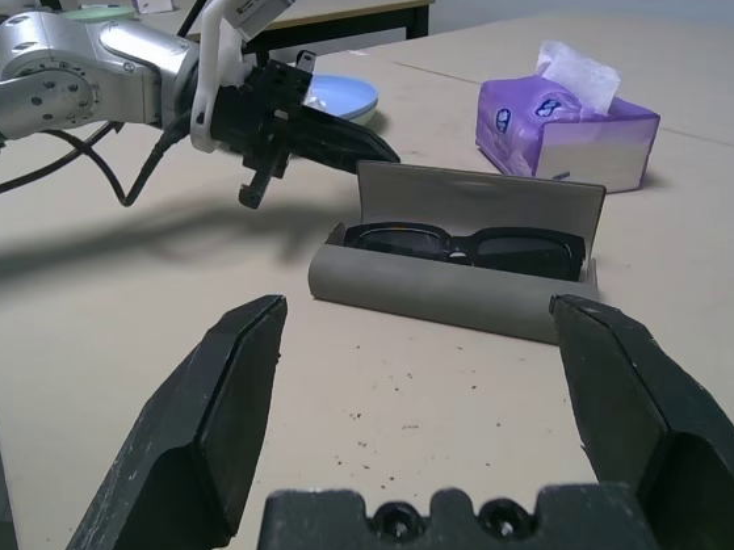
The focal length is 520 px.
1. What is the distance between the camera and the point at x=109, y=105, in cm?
I'd estimate 30 cm.
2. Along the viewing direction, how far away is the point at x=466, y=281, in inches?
That's 11 in.
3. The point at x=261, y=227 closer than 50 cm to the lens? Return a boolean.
true
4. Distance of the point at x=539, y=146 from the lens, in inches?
Approximately 14 in.
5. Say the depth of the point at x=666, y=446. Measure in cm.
Roughly 8 cm.
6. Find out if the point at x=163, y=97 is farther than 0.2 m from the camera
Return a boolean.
true
